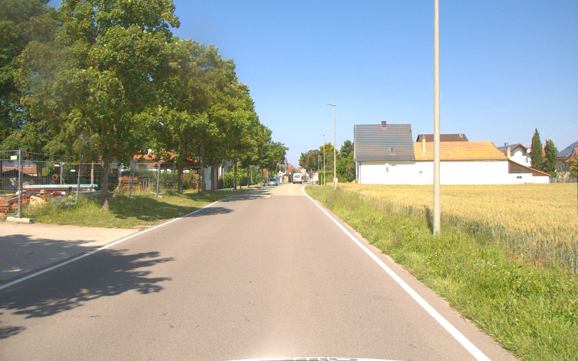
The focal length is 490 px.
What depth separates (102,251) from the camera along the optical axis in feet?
33.1

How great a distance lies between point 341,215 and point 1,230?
11.1 metres

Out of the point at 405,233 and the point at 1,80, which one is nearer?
the point at 405,233

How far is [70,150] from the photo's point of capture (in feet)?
128

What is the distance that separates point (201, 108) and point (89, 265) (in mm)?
22624

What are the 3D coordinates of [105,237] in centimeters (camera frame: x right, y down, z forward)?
(-483, 146, 1245)

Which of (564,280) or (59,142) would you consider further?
(59,142)

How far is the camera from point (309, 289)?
6.88 m

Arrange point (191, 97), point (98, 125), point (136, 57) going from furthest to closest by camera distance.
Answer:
1. point (191, 97)
2. point (98, 125)
3. point (136, 57)

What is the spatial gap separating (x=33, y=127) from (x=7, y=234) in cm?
3179

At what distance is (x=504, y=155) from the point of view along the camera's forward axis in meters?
78.0

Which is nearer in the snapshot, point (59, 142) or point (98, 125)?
point (98, 125)

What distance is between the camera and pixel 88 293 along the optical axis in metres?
6.45

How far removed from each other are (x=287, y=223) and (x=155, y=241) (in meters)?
5.43

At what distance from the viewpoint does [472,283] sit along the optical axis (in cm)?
622

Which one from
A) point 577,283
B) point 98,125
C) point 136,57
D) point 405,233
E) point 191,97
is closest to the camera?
point 577,283

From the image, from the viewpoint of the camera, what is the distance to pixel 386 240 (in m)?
10.6

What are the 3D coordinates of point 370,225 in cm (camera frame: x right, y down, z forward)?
(211, 127, 1343)

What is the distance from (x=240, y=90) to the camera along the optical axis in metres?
45.7

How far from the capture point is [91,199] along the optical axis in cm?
1941

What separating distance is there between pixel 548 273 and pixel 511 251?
1.34 meters

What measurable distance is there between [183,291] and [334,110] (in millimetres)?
40910

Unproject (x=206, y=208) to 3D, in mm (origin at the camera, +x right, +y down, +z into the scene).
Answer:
(-4440, 1523, 24755)
